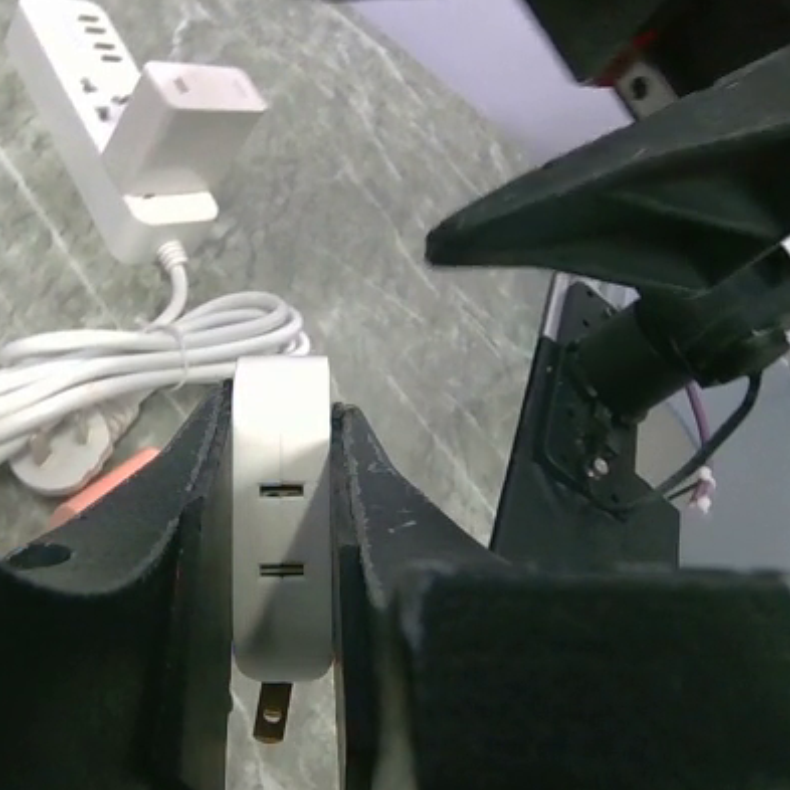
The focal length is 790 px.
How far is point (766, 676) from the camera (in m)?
0.03
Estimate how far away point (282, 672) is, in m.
0.12
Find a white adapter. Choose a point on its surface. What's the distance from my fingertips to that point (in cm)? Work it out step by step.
Where the fingertips would meet: at (293, 416), depth ≈ 14.9 cm
White adapter: at (280, 417), depth ≈ 12.8 cm
Forward = object depth - fingertip depth = 12.8 - 14.9 = -2.1 cm
Right of the fingertips ≈ -0.1 cm
Down from the fingertips ≈ -0.2 cm
Straight-line distance = √(forward² + right² + down²) = √((-2.1)² + (-0.1)² + (-0.2)²) = 2.1 cm
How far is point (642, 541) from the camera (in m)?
0.46
